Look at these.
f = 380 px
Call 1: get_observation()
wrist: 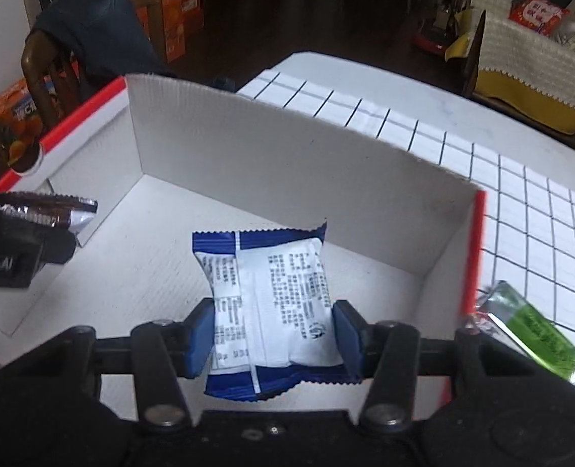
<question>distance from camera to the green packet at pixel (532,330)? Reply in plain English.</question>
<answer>Its depth is about 9.8 in.</answer>
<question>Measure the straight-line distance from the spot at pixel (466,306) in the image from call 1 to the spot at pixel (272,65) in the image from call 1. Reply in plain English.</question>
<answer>That's roughly 78.3 in.</answer>
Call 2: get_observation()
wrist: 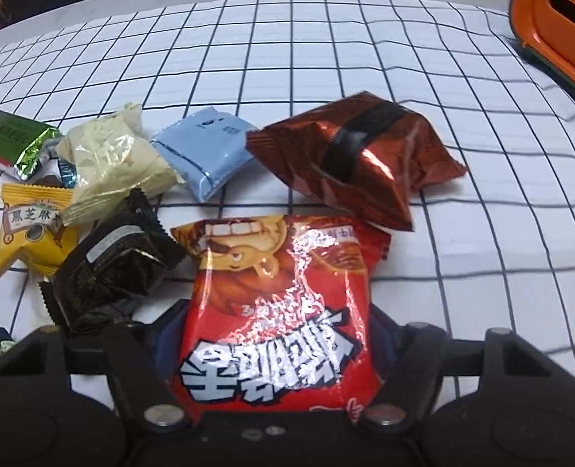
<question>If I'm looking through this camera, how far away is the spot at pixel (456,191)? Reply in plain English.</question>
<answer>The camera is 8.3 in from the spot at pixel (456,191).</answer>
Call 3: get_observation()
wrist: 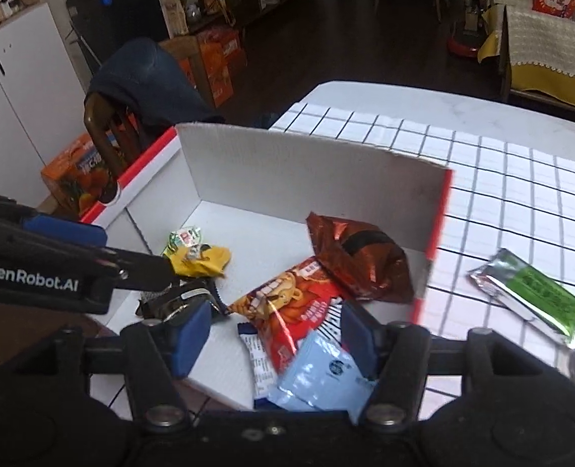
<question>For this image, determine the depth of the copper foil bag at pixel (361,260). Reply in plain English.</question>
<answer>Around 10.7 in.</answer>
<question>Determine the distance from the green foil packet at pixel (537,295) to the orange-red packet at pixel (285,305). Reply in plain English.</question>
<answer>They're about 8.8 in apart.</answer>
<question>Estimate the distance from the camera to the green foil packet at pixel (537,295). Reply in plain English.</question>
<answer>Roughly 10.8 in.</answer>
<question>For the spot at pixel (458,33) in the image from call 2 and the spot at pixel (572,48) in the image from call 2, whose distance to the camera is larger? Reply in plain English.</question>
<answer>The spot at pixel (458,33) in the image from call 2 is farther.</answer>
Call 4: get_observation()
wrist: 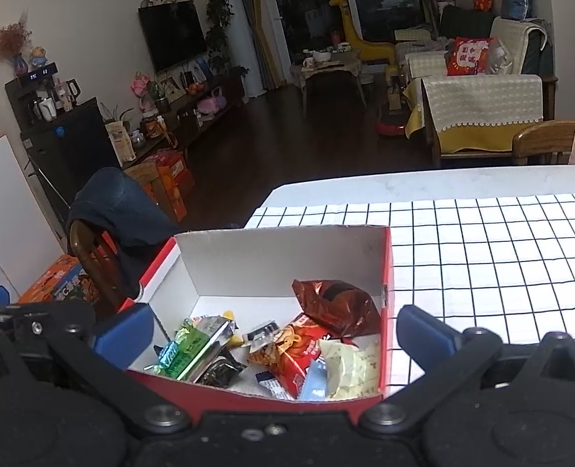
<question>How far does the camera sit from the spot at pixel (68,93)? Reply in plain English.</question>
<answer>About 75.3 in.</answer>
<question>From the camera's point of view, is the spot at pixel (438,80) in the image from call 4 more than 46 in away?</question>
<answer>Yes.</answer>
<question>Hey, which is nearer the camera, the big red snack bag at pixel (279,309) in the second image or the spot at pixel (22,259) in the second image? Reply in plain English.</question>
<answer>The closer one is the big red snack bag at pixel (279,309) in the second image.</answer>
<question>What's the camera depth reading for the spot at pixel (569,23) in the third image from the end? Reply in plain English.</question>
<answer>9.1 in, roughly.</answer>
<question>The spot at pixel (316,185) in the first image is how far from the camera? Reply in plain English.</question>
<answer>The spot at pixel (316,185) in the first image sits about 10.7 in away.</answer>
